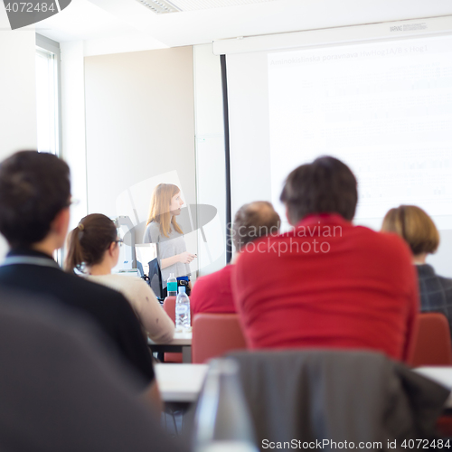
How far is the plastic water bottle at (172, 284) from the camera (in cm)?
360.0
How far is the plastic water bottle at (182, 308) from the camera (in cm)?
301.2
